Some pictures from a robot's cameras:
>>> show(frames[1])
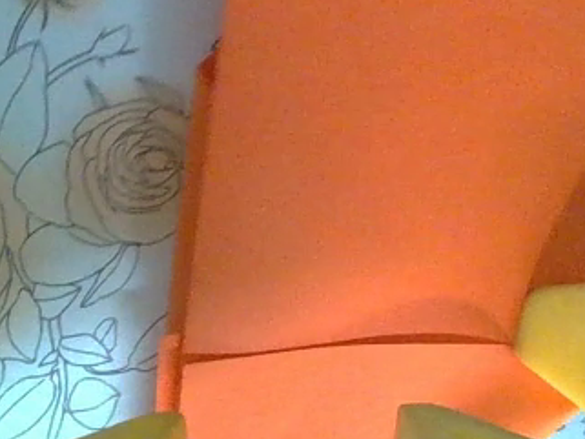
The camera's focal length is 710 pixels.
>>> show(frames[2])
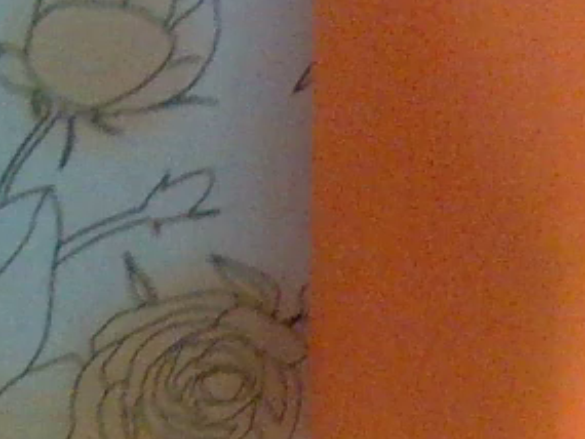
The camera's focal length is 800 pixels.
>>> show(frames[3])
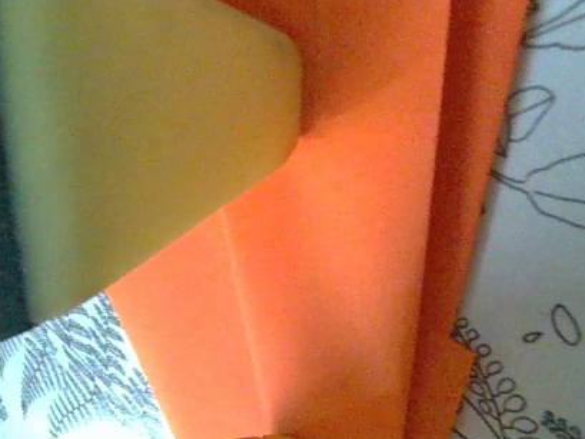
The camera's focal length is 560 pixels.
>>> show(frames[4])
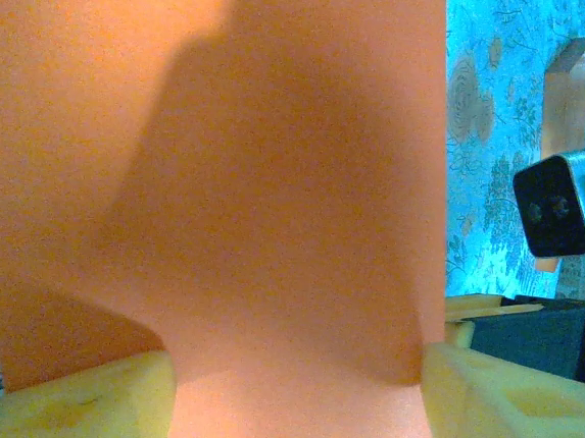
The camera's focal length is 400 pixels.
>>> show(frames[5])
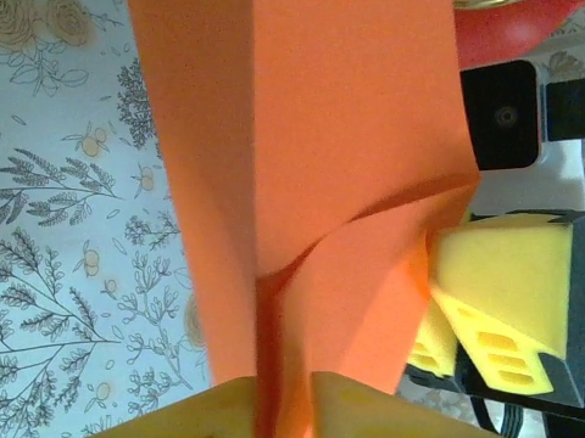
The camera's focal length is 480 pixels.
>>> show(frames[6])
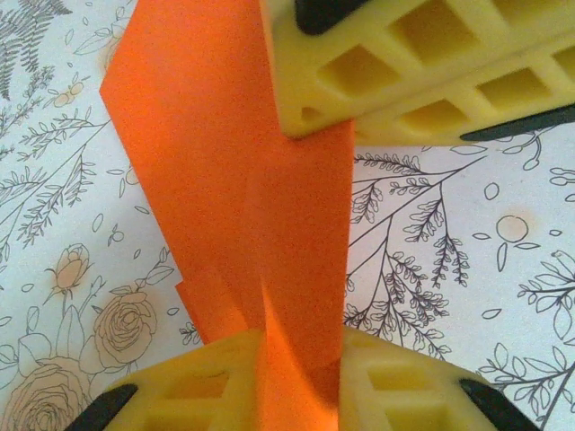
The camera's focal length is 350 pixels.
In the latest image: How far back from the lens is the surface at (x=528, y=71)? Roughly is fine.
5 centimeters
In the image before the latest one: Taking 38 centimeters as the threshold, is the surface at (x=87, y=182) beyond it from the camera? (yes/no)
no
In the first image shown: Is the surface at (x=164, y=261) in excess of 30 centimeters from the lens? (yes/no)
no
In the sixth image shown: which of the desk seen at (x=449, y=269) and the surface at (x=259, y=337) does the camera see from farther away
the desk seen at (x=449, y=269)
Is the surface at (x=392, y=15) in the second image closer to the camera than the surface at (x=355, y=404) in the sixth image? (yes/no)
no
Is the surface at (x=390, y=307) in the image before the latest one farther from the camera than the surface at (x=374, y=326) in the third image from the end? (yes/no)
yes
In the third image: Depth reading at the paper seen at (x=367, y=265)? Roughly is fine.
7 centimeters
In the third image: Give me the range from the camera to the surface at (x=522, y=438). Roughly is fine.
7 centimeters
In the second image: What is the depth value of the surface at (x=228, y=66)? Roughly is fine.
8 centimeters
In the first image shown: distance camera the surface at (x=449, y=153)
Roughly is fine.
15 centimeters
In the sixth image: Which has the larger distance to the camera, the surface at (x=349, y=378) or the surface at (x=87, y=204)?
the surface at (x=87, y=204)
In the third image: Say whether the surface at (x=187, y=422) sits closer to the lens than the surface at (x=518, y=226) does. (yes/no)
no
